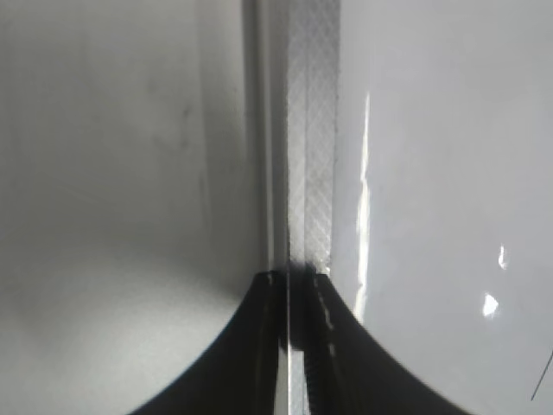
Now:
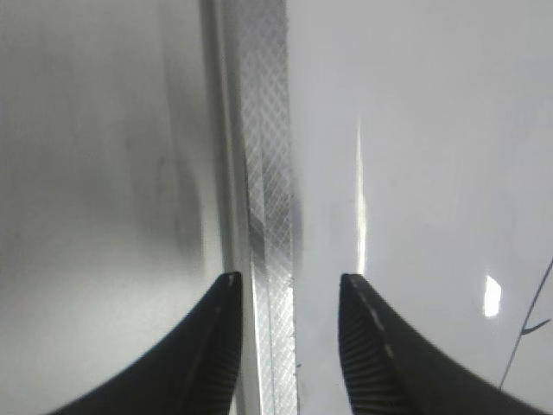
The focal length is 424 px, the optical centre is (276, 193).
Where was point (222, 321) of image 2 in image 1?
on the gripper
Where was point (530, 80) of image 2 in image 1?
out of view
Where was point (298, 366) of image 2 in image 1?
hidden
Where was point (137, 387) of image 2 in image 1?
on the gripper
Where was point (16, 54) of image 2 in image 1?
out of view
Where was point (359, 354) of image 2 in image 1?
on the gripper
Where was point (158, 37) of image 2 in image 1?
out of view
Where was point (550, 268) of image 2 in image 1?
out of view
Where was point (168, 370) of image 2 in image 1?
on the gripper
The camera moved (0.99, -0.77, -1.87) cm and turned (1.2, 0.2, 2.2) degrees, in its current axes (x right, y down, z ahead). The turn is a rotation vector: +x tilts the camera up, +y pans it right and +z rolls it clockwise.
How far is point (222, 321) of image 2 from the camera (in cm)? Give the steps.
Same point in image 1: it moves with the camera, so can't triangulate
Depth ≈ 9.3 cm
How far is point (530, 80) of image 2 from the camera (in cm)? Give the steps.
Same point in image 1: out of view, so can't triangulate
Depth ≈ 16.6 cm
